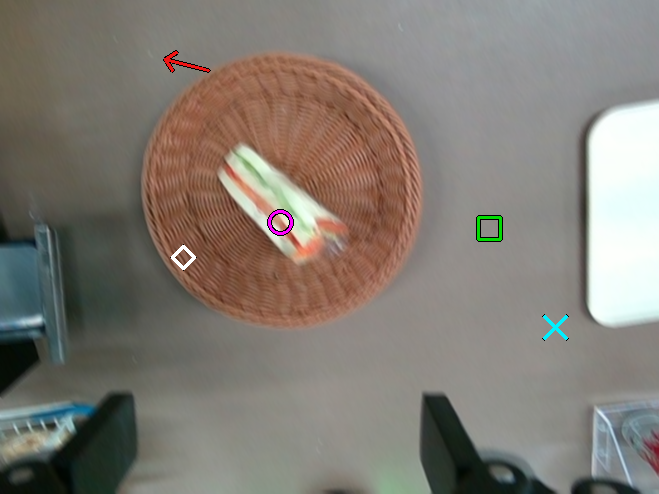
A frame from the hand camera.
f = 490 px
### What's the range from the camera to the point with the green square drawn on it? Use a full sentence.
From the lens, the point with the green square drawn on it is about 58.0cm away.

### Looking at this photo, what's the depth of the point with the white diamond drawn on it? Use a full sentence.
The point with the white diamond drawn on it has a depth from the camera of 54.2cm.

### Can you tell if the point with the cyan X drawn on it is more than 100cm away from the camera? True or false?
false

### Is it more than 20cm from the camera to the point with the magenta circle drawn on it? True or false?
true

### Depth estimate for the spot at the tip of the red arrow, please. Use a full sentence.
Looking through the camera, the spot at the tip of the red arrow is about 51.5cm away.

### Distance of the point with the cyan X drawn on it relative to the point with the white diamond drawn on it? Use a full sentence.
The point with the white diamond drawn on it and the point with the cyan X drawn on it are 46.6cm apart.

